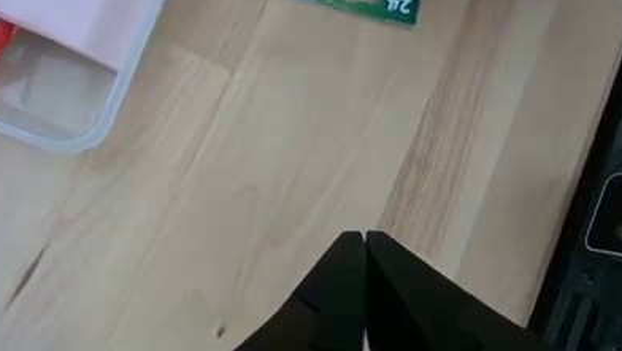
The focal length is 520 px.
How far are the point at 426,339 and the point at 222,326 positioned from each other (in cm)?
19.5

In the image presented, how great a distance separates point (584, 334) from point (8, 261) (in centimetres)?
28.1

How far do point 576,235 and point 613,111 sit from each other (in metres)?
0.076

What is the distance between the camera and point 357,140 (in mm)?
263

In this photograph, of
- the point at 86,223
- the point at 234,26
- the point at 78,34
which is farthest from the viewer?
the point at 234,26

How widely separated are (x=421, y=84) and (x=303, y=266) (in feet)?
0.370

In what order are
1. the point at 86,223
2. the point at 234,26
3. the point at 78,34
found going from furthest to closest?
the point at 234,26 → the point at 86,223 → the point at 78,34

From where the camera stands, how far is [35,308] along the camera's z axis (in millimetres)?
227

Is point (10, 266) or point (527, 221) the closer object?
point (10, 266)

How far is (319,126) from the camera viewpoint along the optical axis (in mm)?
259

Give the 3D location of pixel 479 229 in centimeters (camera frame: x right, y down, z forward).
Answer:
(8.9, 2.9, 27.1)

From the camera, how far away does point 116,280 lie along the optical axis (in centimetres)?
23.5

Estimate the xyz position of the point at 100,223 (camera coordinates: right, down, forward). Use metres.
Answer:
(-0.096, 0.022, 0.236)

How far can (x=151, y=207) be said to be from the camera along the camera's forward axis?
241 millimetres

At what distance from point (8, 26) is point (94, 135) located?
55mm

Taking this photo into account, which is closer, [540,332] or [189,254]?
[189,254]

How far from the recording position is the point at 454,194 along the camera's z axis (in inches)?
10.65

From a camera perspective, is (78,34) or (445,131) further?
(445,131)

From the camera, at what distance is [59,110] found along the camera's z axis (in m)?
0.235

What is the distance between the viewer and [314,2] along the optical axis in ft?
0.868

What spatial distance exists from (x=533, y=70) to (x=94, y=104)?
0.232 m

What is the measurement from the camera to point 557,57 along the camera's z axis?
0.290m

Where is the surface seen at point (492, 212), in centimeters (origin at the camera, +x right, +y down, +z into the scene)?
(9.7, 1.9, 27.4)
